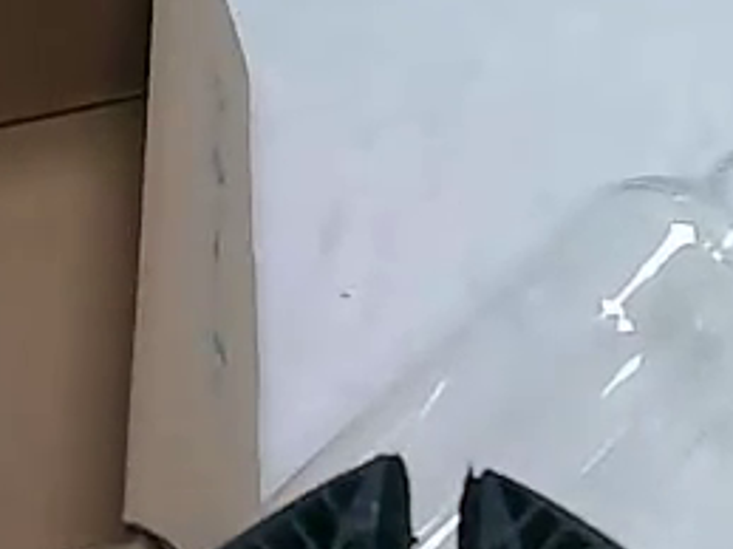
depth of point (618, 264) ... 26.2 centimeters
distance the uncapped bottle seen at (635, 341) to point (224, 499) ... 8.9 centimeters
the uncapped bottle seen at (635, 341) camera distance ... 24.8 centimeters
